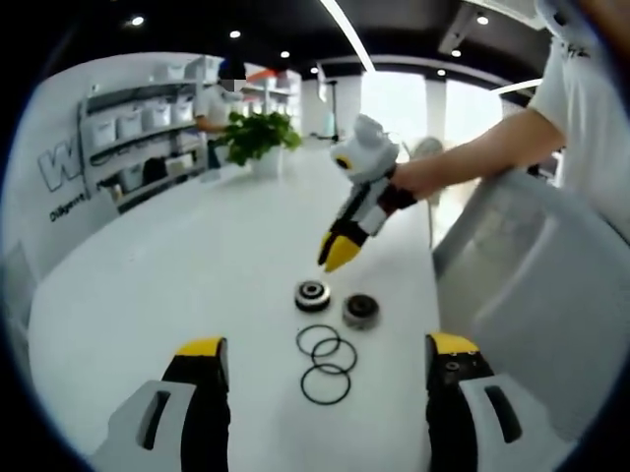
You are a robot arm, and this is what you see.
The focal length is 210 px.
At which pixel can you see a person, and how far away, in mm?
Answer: (212, 97), 1129 mm
